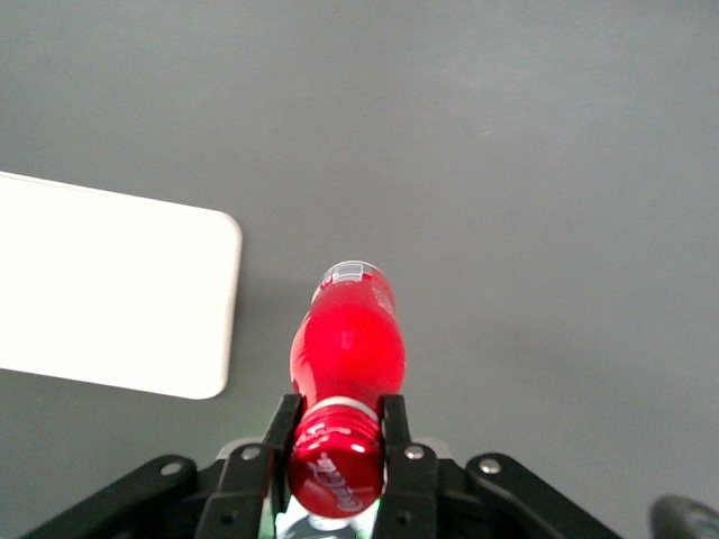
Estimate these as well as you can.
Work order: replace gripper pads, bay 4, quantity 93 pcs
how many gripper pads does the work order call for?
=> It calls for 93 pcs.
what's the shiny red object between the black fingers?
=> a Coca-Cola bottle
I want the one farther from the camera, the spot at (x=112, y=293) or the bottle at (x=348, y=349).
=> the spot at (x=112, y=293)
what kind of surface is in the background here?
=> plain grey surface
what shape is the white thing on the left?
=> It looks like a flat rectangle with rounded corners, partly cut off by the frame.
